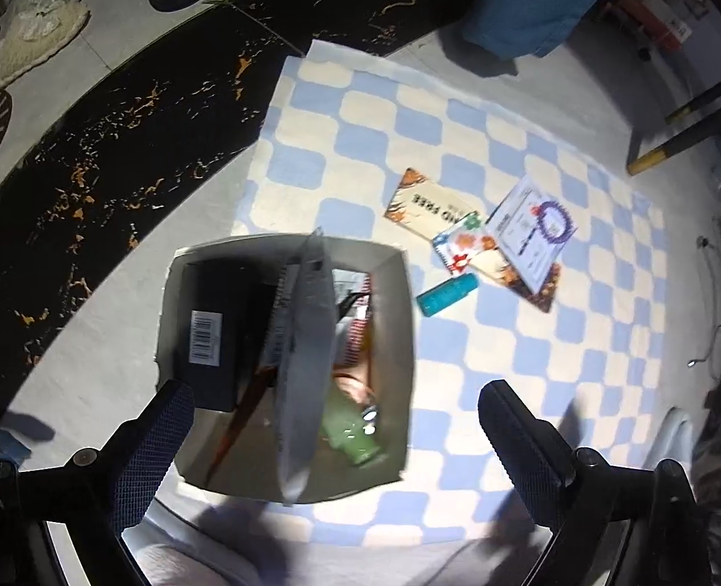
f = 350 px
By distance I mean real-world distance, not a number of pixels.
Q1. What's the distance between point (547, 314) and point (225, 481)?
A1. 36.3cm

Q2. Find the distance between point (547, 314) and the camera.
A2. 37.4cm

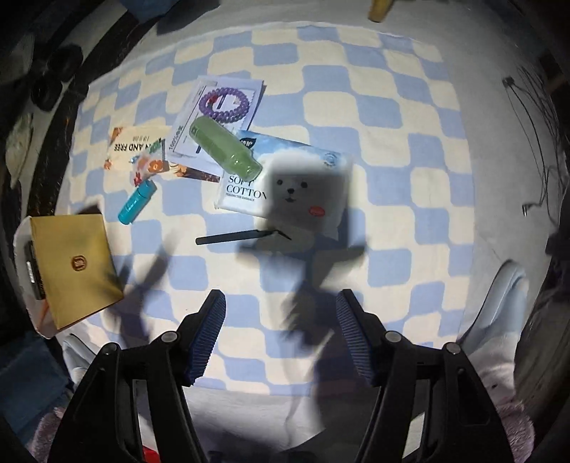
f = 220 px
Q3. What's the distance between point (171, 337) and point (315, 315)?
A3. 22.1cm

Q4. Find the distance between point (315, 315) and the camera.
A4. 26.5cm

